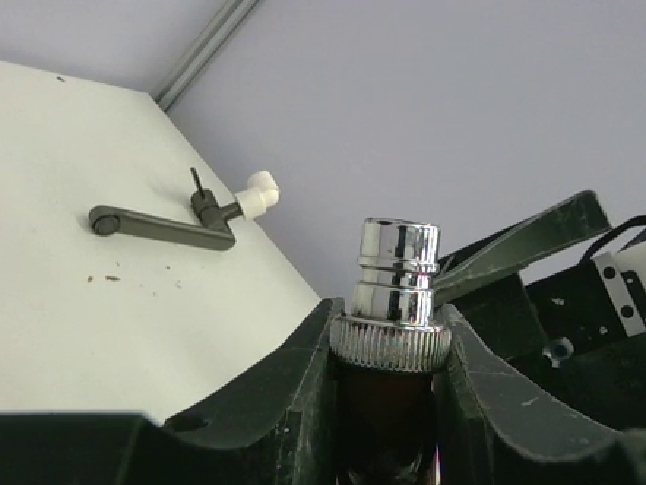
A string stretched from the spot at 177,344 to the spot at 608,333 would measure 16 inches.
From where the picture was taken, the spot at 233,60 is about 36 inches away.
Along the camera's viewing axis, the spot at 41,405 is 16 inches out.
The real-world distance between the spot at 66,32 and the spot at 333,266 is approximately 18 inches.
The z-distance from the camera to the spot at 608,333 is 10 inches.
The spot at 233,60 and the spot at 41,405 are 25 inches apart.
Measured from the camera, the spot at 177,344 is 22 inches away.
